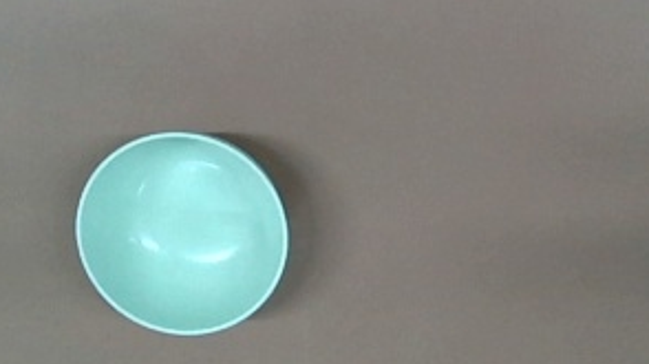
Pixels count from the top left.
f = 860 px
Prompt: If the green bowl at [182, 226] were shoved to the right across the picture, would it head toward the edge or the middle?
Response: The middle

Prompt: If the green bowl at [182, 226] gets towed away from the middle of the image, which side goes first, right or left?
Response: Left

